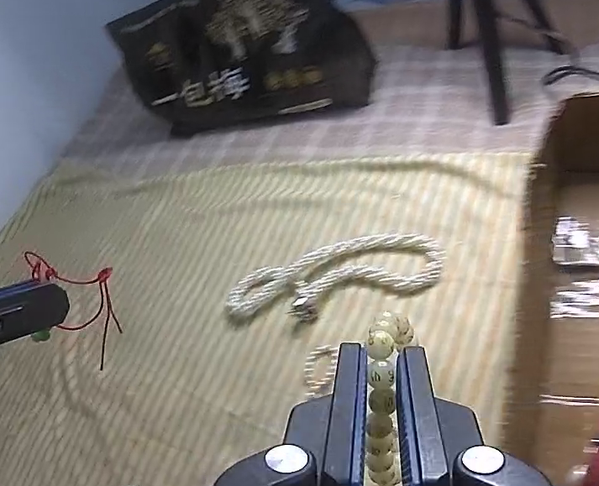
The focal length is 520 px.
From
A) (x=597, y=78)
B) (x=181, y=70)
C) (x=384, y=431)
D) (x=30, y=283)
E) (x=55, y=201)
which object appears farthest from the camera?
(x=55, y=201)

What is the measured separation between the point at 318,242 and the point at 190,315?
110mm

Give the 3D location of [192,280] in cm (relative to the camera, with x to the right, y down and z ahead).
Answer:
(-8.4, 3.0, 39.8)

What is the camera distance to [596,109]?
0.270 m

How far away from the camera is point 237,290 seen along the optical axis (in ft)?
1.207

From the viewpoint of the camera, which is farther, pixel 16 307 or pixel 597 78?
pixel 597 78

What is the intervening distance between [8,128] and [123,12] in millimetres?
261

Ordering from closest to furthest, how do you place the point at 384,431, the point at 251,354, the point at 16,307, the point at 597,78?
the point at 384,431 → the point at 16,307 → the point at 251,354 → the point at 597,78

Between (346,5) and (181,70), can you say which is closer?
(181,70)

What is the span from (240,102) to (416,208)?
0.725ft

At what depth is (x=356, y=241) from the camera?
349 millimetres

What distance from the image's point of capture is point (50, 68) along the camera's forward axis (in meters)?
0.615

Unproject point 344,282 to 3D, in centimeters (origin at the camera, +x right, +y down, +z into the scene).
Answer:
(3.0, 2.6, 34.1)

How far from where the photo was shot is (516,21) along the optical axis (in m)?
0.455

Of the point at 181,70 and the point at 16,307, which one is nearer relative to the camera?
the point at 16,307

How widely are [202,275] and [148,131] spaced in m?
0.261

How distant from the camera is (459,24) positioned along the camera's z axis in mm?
441

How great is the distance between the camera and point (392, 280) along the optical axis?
1.051ft

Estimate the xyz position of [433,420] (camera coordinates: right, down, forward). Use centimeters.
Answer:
(2.3, 3.2, 8.5)

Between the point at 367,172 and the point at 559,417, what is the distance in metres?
0.233

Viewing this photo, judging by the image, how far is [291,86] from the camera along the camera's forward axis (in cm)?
45.1

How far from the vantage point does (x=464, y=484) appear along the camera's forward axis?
69 mm

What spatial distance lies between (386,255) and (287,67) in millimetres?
205
